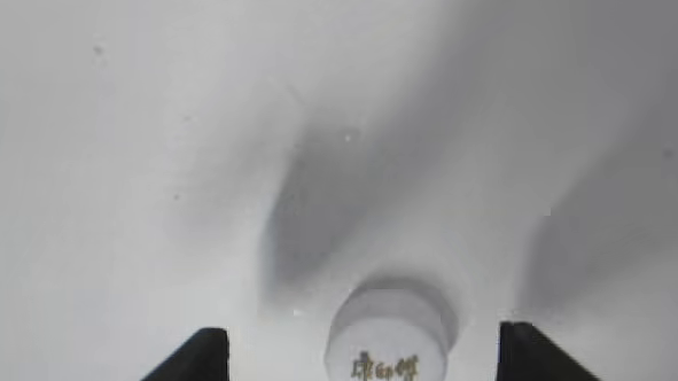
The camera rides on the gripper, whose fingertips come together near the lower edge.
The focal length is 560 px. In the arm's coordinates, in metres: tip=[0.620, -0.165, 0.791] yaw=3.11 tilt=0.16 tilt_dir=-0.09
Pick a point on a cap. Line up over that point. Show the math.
Cap: at (387, 358)
Where the gripper would land: (369, 347)
Error right in the picture: about 0.004 m
Error up in the picture: about -0.003 m
Picture right, in the arm's axes = (cos(yaw), sin(yaw)) = (cos(3.11), sin(3.11)) = (-1.000, 0.032)
Picture up, in the arm's axes = (-sin(yaw), cos(yaw)) = (-0.032, -1.000)
Move = error right * picture right + error up * picture up = 0.004 * (-1.000, 0.032) + (-0.003) * (-0.032, -1.000) = (-0.004, 0.003) m
Goal = tip + move = (0.620, -0.165) + (-0.004, 0.003) = (0.616, -0.162) m
Length of the move = sqrt((-0.004)^2 + 0.003^2) = 0.005 m
Lined up already (within 0.02 m)? 0.005 < 0.02, so yes
